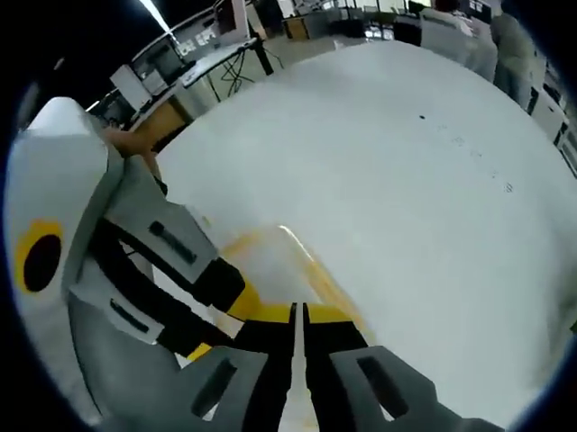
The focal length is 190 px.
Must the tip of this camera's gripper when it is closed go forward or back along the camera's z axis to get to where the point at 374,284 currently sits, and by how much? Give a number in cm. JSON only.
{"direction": "forward", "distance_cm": 6.1}

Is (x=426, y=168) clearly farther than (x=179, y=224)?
Yes

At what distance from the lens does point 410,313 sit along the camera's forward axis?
0.162 meters

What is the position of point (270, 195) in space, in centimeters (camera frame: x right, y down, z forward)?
(-3.7, -3.4, 27.6)

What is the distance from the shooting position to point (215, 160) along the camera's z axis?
0.358 metres

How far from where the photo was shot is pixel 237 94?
502mm

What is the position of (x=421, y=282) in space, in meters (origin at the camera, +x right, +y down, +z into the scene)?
(0.141, 0.071, 0.172)

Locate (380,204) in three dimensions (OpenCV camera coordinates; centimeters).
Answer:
(10.7, -1.8, 22.5)

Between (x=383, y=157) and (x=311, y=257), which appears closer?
(x=311, y=257)

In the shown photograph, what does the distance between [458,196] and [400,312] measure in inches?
7.01

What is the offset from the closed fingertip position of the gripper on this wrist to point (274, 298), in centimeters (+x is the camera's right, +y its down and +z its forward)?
(-3.6, 3.9, 8.3)

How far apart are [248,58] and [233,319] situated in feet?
3.508

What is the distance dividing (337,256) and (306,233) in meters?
0.048

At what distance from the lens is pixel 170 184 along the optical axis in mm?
381

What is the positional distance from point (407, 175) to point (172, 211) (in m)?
0.271

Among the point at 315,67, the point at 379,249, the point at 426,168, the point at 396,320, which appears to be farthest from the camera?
the point at 315,67

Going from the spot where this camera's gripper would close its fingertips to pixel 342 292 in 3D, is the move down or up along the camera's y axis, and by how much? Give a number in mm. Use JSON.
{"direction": "down", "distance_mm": 25}

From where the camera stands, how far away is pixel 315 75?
42.9 centimetres

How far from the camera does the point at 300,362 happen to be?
0.170 metres

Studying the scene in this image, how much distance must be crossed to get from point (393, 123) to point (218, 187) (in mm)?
333

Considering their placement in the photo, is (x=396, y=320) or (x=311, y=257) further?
(x=311, y=257)

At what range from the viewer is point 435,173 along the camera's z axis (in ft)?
0.718

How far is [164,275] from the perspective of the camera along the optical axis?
0.272 metres

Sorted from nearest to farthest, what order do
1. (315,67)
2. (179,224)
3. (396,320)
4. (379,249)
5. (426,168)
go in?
(179,224) → (396,320) → (379,249) → (426,168) → (315,67)

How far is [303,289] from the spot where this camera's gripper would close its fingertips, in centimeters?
8.4

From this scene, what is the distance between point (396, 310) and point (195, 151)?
504 millimetres

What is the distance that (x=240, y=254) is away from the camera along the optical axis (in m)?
0.248
